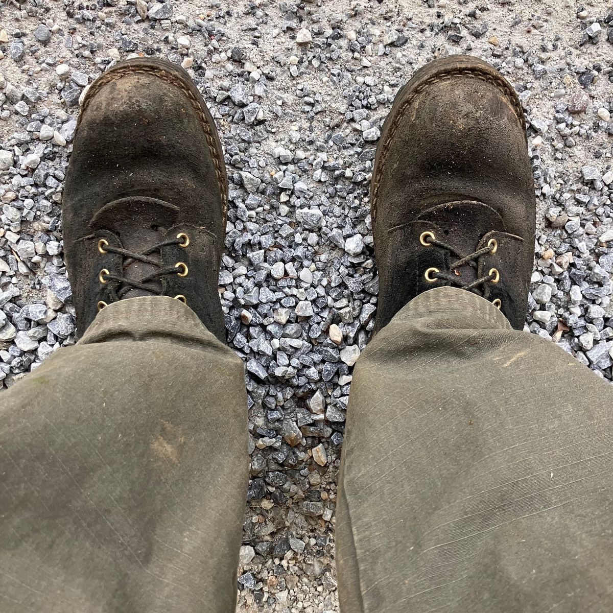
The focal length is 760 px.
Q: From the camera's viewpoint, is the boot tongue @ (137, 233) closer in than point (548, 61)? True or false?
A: True.
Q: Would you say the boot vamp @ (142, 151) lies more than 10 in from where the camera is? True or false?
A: True.
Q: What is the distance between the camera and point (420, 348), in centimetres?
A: 42.9 cm.
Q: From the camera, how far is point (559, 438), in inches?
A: 14.8 in.
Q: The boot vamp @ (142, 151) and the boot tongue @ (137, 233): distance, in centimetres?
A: 6.0 cm.
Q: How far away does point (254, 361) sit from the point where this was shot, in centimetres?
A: 55.3 cm.
